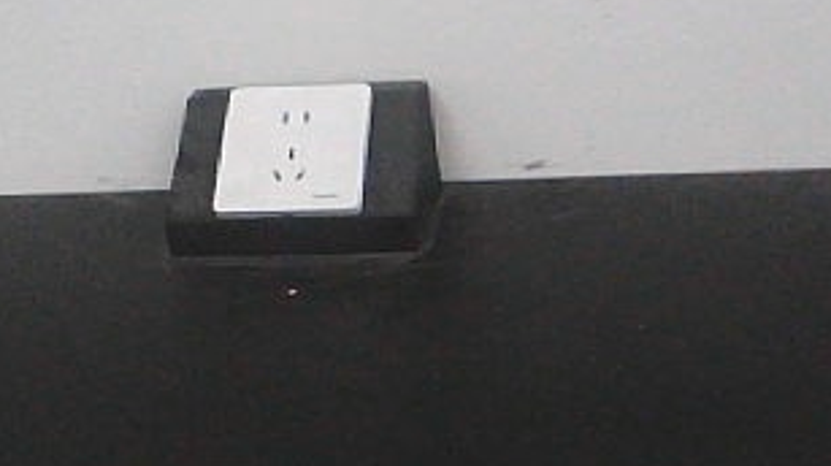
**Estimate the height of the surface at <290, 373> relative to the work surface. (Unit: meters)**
0.000

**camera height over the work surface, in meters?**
0.346

